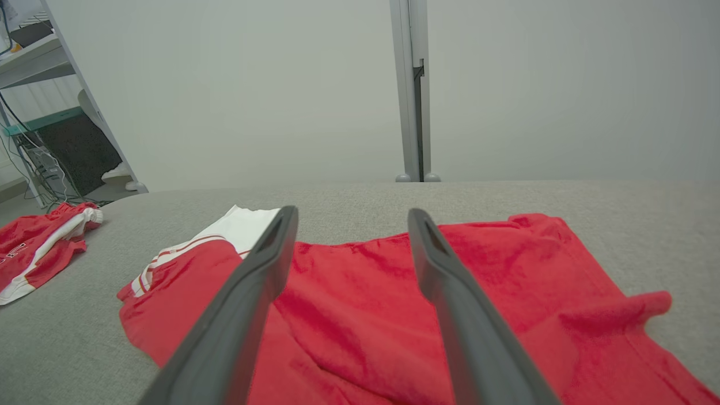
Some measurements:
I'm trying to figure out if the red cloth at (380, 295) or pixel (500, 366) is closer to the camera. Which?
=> Pixel (500, 366).
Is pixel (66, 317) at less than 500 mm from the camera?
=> Yes.
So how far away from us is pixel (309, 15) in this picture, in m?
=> 0.576 m.
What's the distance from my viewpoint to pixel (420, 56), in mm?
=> 568 mm.
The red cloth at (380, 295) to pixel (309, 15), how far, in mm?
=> 600 mm.
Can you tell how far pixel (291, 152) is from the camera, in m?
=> 0.763 m.
